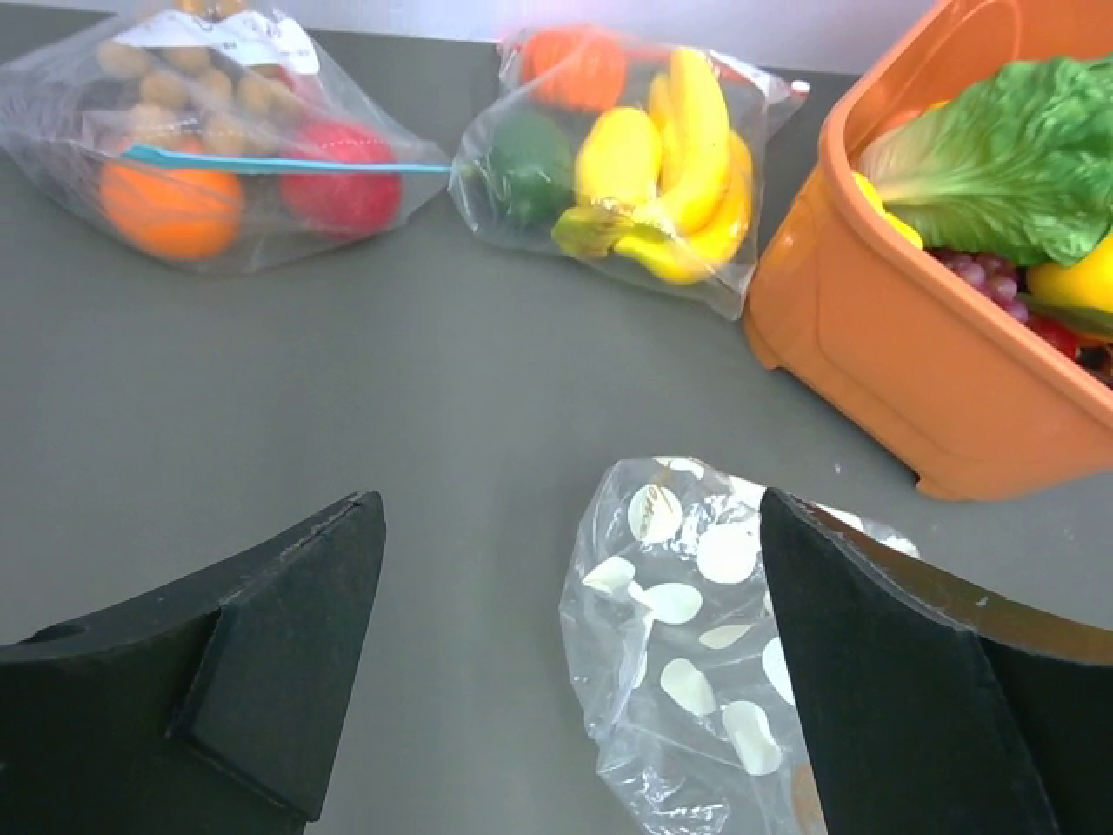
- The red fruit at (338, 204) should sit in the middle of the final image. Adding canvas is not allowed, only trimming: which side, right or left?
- right
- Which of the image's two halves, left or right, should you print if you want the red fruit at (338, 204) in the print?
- left
